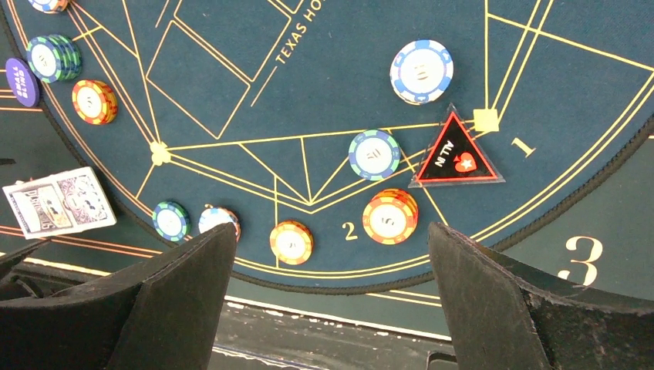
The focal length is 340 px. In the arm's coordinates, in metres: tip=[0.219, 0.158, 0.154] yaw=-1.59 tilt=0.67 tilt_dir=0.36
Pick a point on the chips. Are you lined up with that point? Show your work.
Chips: at (390, 216)
Spot straight below the gripper: (376, 191)
Error right in the picture ~ 0.013 m
Error up in the picture ~ -0.017 m
Picture right, in the arm's axes = (cos(yaw), sin(yaw)) = (cos(-1.59), sin(-1.59)) = (-0.019, -1.000)
Picture up, in the arm's axes = (-sin(yaw), cos(yaw)) = (1.000, -0.019)
Move = error right * picture right + error up * picture up = 0.013 * (-0.019, -1.000) + (-0.017) * (1.000, -0.019) = (-0.017, -0.013) m
New position = tip + move = (0.219, 0.158) + (-0.017, -0.013) = (0.202, 0.145) m
Length of the move = sqrt((-0.017)**2 + (-0.013)**2) = 0.021 m
Lined up (within 0.02 m)? 0.021 >= 0.02, so no
